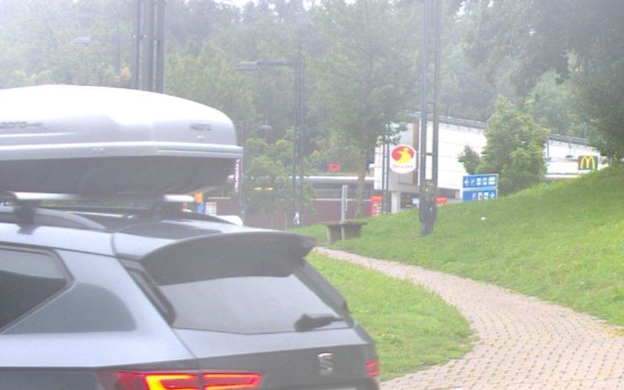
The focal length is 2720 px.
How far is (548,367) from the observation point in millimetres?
23525

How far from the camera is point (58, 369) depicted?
30.3 ft

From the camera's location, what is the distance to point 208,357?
9.09 m

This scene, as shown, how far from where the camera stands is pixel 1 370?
9.29 metres

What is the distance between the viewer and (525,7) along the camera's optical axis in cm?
5693

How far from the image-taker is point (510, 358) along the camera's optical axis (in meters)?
24.4

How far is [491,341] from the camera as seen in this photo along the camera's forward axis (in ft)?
84.0

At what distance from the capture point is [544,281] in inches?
1378

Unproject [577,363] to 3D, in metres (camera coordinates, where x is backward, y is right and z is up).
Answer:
(-23.71, 2.32, -1.46)

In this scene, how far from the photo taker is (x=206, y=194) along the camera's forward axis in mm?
9717
